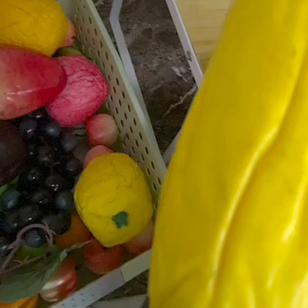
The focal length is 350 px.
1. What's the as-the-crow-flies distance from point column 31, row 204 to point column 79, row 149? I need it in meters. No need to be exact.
about 0.08 metres
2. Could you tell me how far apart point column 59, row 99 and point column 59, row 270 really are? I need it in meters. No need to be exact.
about 0.14 metres
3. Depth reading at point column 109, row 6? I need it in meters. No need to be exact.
about 0.48 metres
